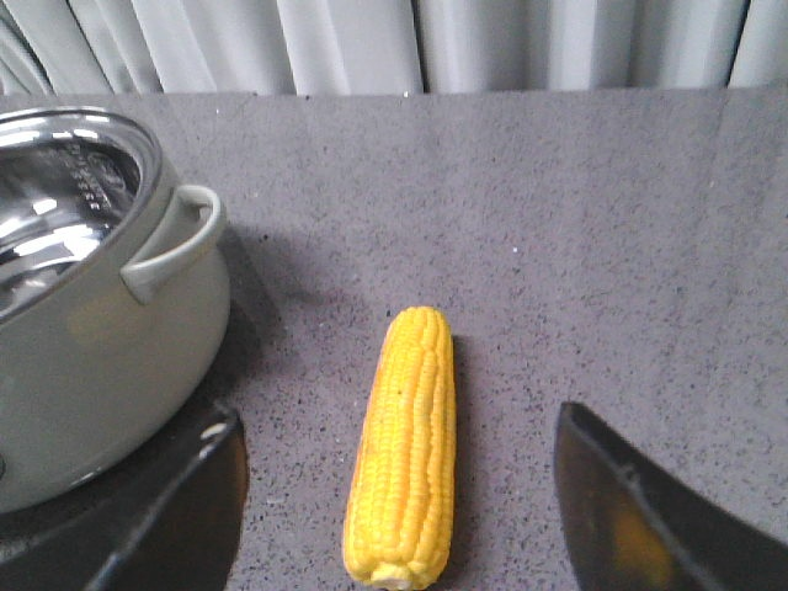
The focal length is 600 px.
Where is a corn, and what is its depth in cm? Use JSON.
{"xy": [400, 501], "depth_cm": 26.7}
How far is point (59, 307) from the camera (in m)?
0.27
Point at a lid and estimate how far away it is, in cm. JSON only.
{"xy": [78, 166], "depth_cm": 41.8}
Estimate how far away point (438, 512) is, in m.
0.27
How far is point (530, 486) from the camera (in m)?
0.31
